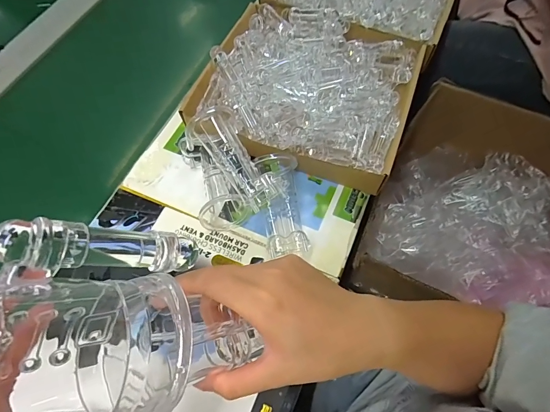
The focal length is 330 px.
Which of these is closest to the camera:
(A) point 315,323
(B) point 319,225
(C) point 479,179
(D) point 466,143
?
(A) point 315,323

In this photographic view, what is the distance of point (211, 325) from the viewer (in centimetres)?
24.1

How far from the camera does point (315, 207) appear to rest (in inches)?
18.38

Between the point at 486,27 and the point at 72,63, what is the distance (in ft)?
2.928

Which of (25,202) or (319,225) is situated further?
(25,202)

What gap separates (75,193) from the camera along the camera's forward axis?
2.636 ft

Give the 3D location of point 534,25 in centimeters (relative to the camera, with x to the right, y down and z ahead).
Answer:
(58.5, -40.8, 74.4)

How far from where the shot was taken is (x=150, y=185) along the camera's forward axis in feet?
1.599

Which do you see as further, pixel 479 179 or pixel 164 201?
pixel 479 179

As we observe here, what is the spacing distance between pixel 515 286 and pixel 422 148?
1.224 ft

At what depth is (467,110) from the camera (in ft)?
2.361

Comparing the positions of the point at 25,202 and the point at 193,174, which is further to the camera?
the point at 25,202

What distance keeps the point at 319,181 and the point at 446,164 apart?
1.546 feet

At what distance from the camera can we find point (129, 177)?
49.4 cm

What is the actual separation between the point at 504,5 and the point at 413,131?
0.338 meters

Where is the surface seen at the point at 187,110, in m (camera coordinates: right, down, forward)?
(-0.126, -0.138, 0.484)

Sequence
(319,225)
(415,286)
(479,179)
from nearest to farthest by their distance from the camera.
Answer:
(319,225) < (415,286) < (479,179)

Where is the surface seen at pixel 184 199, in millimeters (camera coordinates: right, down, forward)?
(-128, -9, 475)

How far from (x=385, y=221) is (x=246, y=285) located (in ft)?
1.465

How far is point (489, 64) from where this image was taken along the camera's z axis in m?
0.745

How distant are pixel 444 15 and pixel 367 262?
45.1 cm

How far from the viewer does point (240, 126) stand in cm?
47.7

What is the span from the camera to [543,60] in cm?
70.2
